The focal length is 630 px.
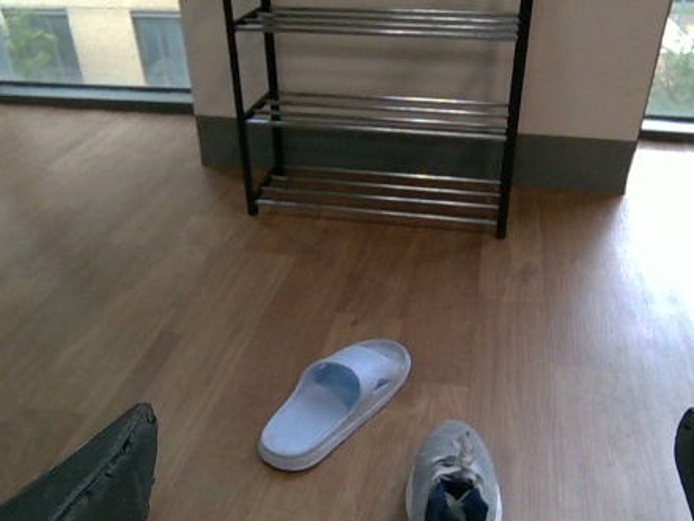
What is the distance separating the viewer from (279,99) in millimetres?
1353

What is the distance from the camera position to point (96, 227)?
1233mm

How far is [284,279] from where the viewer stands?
106.8cm

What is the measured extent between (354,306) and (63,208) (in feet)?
2.26

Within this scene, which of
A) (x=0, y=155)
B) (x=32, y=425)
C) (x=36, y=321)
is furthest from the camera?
(x=0, y=155)

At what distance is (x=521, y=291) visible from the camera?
102.0cm

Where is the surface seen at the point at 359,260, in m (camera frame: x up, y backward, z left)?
(0.000, -1.121, -0.023)

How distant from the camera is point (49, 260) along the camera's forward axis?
113.1 centimetres

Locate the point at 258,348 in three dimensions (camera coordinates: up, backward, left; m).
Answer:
(-0.128, -0.913, 0.128)

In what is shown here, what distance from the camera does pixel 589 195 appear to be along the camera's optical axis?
1.33 meters

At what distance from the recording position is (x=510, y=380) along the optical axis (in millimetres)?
842

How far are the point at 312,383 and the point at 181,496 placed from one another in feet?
0.67

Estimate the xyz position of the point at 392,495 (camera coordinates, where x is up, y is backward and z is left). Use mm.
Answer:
(-264, -694, -51)

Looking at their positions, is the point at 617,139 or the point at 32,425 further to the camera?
the point at 617,139

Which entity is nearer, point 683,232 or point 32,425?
point 32,425

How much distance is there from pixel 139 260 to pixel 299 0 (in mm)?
584

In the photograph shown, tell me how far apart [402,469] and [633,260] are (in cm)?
63.7

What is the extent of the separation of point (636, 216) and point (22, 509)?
1.33 m

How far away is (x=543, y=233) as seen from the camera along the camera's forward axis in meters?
1.19

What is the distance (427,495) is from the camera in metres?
0.57

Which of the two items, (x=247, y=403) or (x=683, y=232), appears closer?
(x=247, y=403)

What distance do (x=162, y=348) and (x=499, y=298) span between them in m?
0.53

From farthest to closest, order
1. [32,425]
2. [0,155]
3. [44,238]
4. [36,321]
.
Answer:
[0,155], [44,238], [36,321], [32,425]
